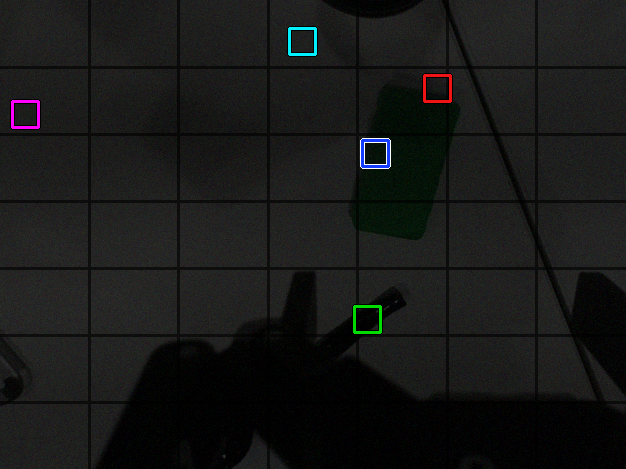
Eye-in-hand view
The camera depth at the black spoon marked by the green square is 39.0 cm.
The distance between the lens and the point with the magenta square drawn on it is 33.7 cm.
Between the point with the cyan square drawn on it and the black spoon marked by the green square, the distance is 21.6 cm.
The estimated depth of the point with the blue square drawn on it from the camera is 32.3 cm.
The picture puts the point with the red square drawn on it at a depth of 33.2 cm.
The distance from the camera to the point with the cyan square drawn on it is 32.1 cm.
